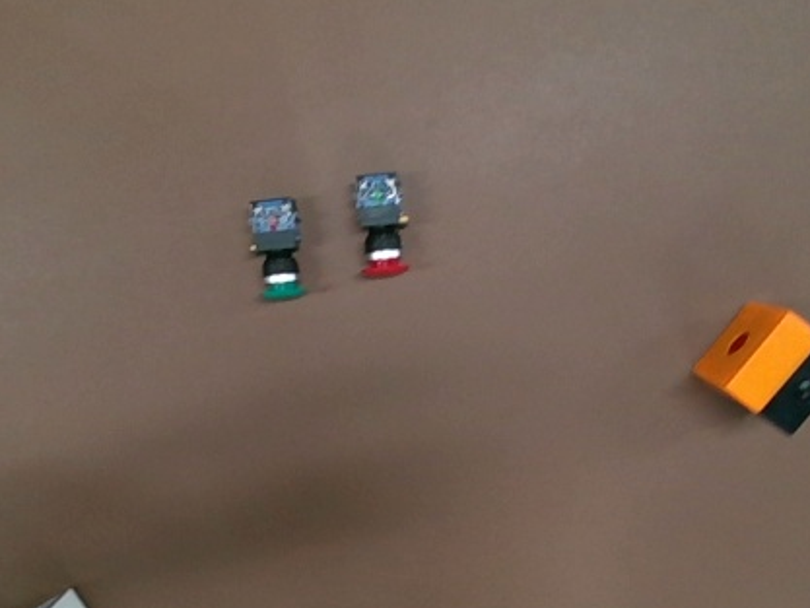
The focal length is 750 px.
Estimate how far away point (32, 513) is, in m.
0.695
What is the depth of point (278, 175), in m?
0.619
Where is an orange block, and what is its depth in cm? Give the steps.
Position in the image: (766, 340)
Opposite edges: (724, 394), (791, 313)
Span in the image = sqrt((791 - 724)**2 + (394 - 313)**2) = 105 px
Real span ~ 7.4 cm
Distance = focal length * real span / span in the image = 750 * 7.4 / 105 = 52.9 cm
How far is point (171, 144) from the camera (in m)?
0.619
